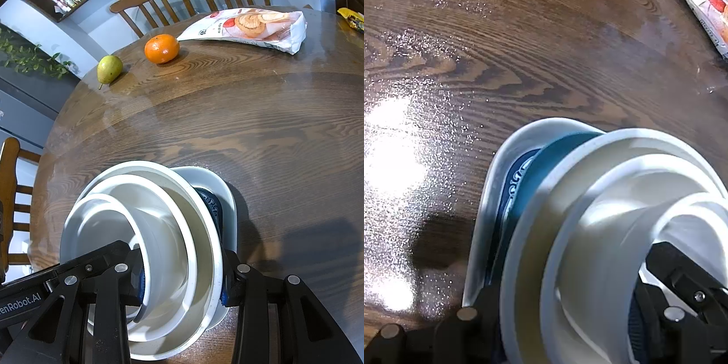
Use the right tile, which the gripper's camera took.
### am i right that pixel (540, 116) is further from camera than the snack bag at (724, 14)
no

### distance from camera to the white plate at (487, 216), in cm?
11.8 centimetres

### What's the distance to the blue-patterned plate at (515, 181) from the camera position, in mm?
120 millimetres

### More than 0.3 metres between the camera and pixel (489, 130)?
no

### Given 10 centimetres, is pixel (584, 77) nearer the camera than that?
no

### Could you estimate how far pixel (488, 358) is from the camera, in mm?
63 millimetres

